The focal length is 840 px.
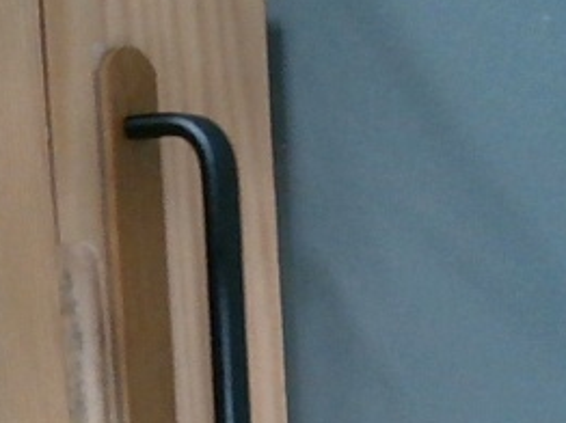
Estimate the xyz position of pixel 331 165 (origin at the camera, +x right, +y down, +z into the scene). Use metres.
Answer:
(0.020, -0.020, 0.371)

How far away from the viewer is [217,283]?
257mm

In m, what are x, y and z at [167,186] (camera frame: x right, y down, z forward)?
(-0.038, -0.008, 0.269)

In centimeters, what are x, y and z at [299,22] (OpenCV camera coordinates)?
(0.6, -8.1, 37.0)

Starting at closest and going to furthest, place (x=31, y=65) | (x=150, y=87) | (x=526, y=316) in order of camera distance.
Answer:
(x=31, y=65), (x=150, y=87), (x=526, y=316)

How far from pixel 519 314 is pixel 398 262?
0.167 feet

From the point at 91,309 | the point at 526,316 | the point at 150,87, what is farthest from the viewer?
the point at 526,316

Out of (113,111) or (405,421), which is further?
(405,421)

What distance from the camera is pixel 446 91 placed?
0.351m

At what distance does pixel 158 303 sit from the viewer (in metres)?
0.260

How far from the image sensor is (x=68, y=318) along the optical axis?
8.74 inches

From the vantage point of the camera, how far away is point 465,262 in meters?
0.353

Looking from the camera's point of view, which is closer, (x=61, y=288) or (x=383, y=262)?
(x=61, y=288)

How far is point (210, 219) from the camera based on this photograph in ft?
0.826

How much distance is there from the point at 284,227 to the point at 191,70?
109mm

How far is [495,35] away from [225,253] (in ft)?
0.504

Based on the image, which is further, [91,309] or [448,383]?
[448,383]

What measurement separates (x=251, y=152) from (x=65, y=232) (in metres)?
0.129

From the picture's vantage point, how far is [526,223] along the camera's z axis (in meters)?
0.344

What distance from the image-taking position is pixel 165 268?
26.4 cm

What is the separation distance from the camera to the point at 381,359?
0.370m

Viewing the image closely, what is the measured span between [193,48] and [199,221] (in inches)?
2.40
